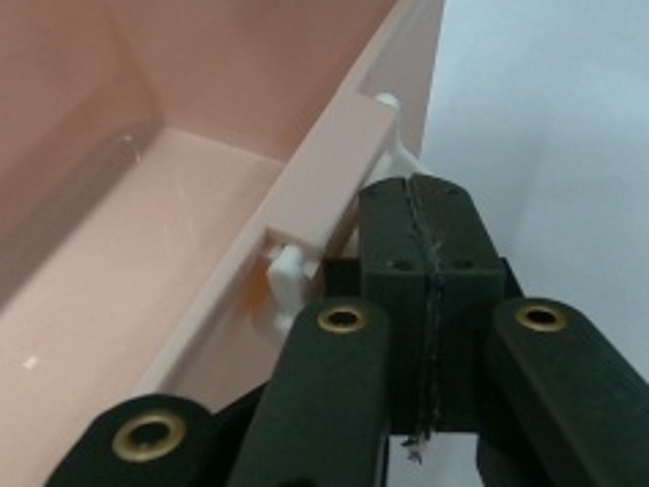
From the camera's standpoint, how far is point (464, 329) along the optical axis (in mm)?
82

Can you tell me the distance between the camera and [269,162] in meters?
0.271

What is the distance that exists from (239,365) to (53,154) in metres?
0.205

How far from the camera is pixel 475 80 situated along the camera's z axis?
0.304 m

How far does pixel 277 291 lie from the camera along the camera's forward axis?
0.081 metres

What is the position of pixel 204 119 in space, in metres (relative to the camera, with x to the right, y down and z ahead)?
(-0.053, -0.056, 0.269)

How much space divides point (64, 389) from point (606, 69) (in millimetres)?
297

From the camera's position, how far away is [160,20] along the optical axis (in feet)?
0.766

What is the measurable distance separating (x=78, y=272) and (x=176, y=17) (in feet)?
0.344

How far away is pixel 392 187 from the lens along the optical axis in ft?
0.324

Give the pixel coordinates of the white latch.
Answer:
(395, 143)

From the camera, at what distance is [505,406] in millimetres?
74

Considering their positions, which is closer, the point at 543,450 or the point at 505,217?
the point at 543,450

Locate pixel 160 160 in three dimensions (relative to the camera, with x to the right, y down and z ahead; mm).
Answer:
(-73, -38, 273)

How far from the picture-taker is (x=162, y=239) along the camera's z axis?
9.71 inches

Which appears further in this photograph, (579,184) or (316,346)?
(579,184)

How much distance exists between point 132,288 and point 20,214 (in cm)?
6.0

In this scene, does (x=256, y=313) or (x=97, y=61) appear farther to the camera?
(x=97, y=61)
